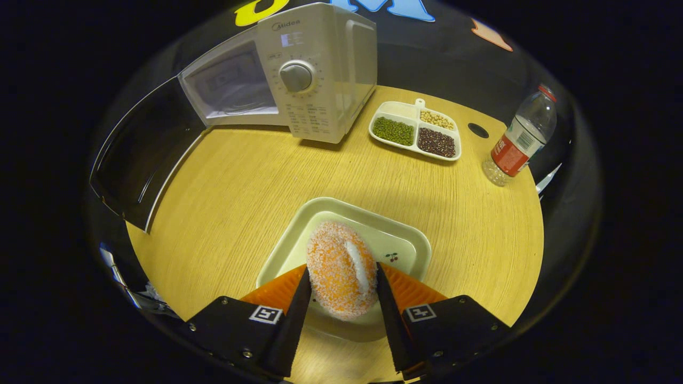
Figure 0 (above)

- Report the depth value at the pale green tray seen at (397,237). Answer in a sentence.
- The photo places the pale green tray seen at (397,237) at a depth of 18.0 centimeters.
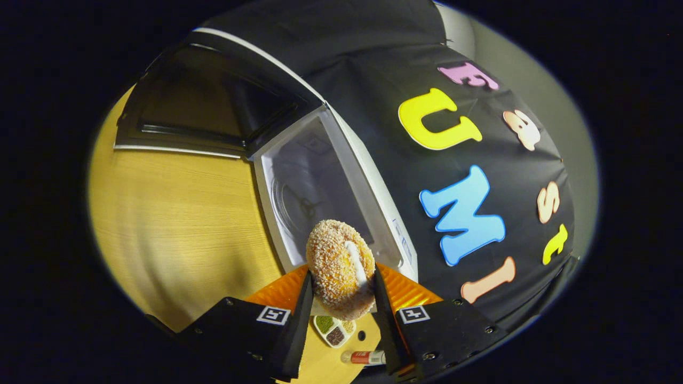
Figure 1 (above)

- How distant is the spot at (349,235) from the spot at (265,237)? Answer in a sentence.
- The spot at (349,235) lies at a distance from the spot at (265,237) of about 26.8 centimeters.
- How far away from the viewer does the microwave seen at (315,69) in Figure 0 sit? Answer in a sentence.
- Along the camera's viewing axis, the microwave seen at (315,69) in Figure 0 is 13.0 centimeters out.
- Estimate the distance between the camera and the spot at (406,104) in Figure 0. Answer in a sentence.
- From the lens, the spot at (406,104) in Figure 0 is about 29.6 centimeters away.
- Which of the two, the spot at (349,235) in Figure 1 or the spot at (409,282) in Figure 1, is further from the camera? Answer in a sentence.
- Between the spot at (349,235) in Figure 1 and the spot at (409,282) in Figure 1, the one lying at greater depth is the spot at (349,235) in Figure 1.
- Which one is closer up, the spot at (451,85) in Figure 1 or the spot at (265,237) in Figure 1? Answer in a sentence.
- The nearer to the camera, of the spot at (451,85) in Figure 1 and the spot at (265,237) in Figure 1, is the spot at (265,237) in Figure 1.
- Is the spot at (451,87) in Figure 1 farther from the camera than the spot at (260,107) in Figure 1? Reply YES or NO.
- YES
